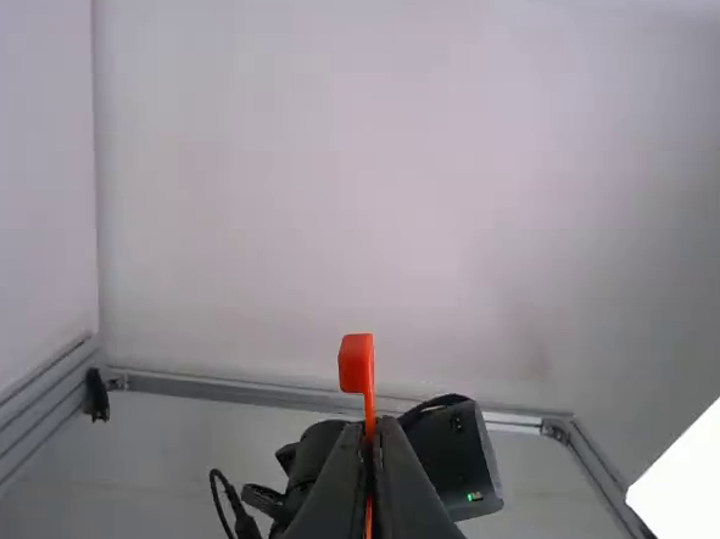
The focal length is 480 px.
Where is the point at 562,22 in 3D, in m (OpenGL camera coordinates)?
(0.345, 0.422, -0.802)

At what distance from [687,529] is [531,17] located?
2.621 feet

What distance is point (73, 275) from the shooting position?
2.798ft

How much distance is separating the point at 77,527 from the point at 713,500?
126.8 cm

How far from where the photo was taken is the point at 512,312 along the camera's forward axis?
37.59 inches

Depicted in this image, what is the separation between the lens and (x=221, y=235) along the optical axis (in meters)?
0.920

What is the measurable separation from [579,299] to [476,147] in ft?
1.222

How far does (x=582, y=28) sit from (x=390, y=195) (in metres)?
0.435

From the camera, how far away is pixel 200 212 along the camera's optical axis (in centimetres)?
90.8

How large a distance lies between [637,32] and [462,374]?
70.8 centimetres

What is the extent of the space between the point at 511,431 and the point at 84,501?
979mm

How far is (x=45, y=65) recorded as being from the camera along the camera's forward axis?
711mm

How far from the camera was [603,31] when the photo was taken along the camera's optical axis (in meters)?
0.804

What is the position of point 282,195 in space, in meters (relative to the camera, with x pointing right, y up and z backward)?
(-0.146, 0.139, -0.897)

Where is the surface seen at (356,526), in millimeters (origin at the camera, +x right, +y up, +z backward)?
(0, -33, -61)

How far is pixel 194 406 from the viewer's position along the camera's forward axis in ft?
3.335

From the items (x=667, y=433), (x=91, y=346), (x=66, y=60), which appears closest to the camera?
(x=66, y=60)

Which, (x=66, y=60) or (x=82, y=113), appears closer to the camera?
(x=66, y=60)

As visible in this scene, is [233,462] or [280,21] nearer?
[280,21]

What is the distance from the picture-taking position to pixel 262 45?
824 millimetres

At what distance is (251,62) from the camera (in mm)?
832

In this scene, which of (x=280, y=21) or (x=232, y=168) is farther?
(x=232, y=168)

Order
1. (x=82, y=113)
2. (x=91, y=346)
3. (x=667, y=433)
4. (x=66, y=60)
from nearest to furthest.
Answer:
(x=66, y=60) < (x=82, y=113) < (x=91, y=346) < (x=667, y=433)
